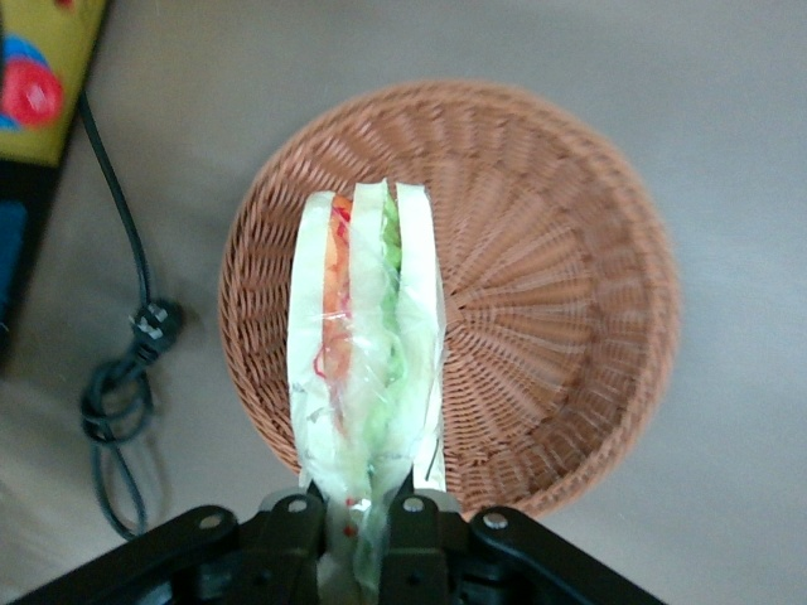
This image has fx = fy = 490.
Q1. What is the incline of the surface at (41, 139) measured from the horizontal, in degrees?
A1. 83 degrees.

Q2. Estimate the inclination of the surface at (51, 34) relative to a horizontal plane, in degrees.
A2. 88 degrees.

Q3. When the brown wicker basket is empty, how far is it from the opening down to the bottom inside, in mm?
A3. 43 millimeters.

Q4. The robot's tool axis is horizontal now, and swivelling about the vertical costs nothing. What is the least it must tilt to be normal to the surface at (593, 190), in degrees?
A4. 27 degrees.

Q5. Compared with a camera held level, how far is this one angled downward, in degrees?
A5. 77 degrees.

